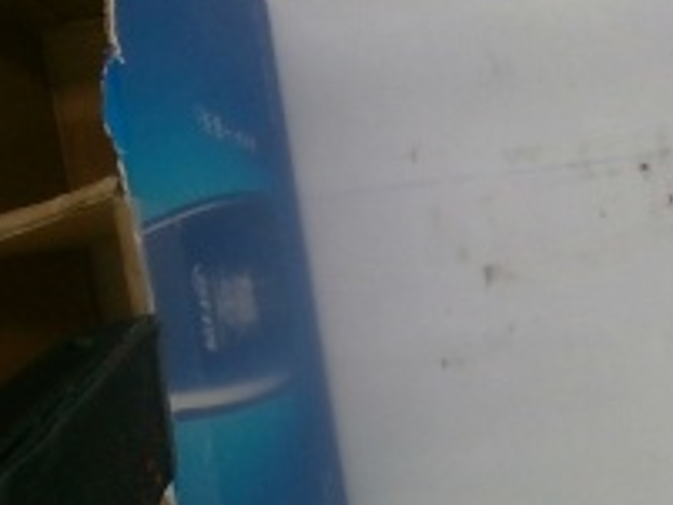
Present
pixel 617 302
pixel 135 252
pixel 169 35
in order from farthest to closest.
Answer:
1. pixel 617 302
2. pixel 169 35
3. pixel 135 252

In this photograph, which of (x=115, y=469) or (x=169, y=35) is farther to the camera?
(x=169, y=35)

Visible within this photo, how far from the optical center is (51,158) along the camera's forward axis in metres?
0.317

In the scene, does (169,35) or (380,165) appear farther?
(380,165)

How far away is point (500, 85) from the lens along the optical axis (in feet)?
0.977

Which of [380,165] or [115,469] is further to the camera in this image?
[380,165]

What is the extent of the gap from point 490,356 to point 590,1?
151mm

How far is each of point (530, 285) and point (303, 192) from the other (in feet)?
0.341

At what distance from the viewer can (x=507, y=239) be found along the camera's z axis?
0.982 feet

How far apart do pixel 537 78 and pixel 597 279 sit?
0.086 metres

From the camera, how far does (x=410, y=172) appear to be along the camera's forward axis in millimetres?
306

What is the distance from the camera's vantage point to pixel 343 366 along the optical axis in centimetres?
31.4

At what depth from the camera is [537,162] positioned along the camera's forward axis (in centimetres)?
29.6

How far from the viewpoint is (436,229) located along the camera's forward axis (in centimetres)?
30.4

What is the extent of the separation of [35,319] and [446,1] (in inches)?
7.97

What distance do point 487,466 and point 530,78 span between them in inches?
6.48

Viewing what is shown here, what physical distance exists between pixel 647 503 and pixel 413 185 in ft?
0.553

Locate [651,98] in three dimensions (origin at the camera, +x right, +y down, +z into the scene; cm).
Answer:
(12.8, -6.3, 28.7)

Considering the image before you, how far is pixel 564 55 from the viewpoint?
0.293m

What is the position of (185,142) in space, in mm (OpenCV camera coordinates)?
(-37, -27, 189)

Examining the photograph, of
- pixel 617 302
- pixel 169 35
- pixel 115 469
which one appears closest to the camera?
pixel 115 469

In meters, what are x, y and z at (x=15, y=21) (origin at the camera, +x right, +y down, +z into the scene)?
(-0.124, -0.090, 0.305)

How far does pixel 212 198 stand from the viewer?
0.204 meters
